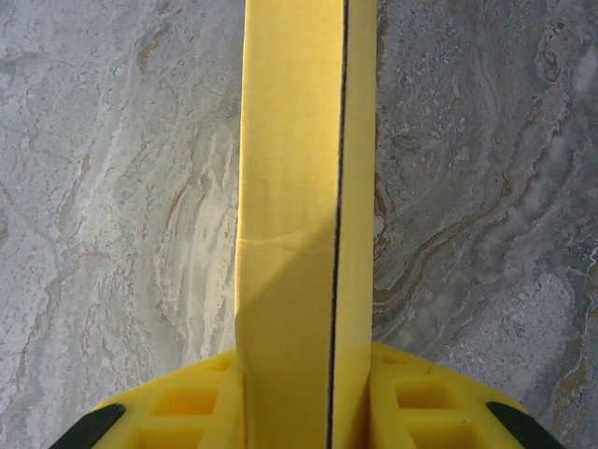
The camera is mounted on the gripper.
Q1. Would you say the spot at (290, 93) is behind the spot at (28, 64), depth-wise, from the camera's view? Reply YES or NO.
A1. NO

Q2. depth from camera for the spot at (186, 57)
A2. 8.7 in

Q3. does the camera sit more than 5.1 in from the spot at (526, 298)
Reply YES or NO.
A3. YES

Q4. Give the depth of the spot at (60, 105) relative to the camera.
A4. 8.4 in

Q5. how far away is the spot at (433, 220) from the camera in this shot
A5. 8.6 in

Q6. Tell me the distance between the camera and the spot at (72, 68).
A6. 8.5 in

